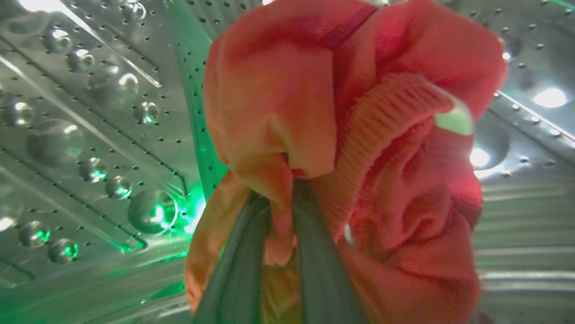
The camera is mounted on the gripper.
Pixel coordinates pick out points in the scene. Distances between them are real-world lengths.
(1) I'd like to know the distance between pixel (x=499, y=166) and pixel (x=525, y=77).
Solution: roughly 0.092 metres
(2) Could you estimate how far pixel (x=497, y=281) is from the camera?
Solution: Roughly 0.242 metres from the viewpoint.
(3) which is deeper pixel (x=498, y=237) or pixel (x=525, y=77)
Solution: Looks like pixel (x=498, y=237).
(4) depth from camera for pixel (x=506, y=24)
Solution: Looks like 0.202 metres.
